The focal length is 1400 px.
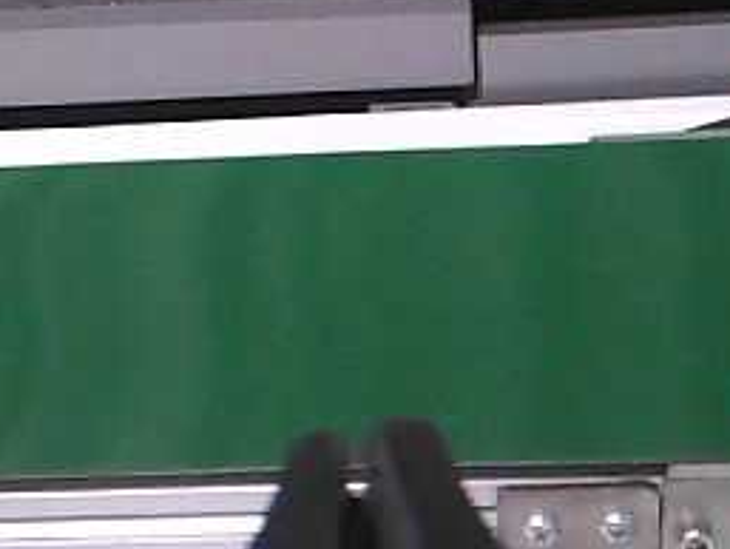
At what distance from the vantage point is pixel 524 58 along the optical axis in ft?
2.005

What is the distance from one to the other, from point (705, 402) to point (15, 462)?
152 millimetres

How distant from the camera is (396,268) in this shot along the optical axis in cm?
36.8

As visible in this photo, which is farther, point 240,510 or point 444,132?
point 444,132

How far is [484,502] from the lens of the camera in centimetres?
30.2

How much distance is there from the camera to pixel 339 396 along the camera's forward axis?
32.3 cm

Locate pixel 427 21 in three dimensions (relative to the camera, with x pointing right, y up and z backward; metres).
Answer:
(0.027, 0.109, -0.597)

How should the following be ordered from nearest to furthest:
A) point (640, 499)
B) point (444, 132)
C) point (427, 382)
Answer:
1. point (640, 499)
2. point (427, 382)
3. point (444, 132)

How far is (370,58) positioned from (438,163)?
0.670 feet

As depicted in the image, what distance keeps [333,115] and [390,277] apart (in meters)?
0.270

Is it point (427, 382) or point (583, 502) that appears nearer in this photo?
point (583, 502)

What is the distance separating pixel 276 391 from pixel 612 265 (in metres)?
0.095

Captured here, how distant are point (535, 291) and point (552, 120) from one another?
0.843ft

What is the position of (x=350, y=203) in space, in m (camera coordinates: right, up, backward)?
(-0.004, 0.020, -0.399)

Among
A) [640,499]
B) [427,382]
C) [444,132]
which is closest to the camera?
[640,499]

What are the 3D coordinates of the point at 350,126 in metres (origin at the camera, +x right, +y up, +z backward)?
(-0.006, 0.064, -0.606)

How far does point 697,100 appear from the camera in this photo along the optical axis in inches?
23.81

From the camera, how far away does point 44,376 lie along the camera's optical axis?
33.7cm

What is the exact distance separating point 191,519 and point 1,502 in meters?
0.041

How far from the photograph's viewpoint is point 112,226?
0.397 meters

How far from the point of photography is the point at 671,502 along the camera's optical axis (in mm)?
294

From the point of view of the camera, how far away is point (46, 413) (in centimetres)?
32.5
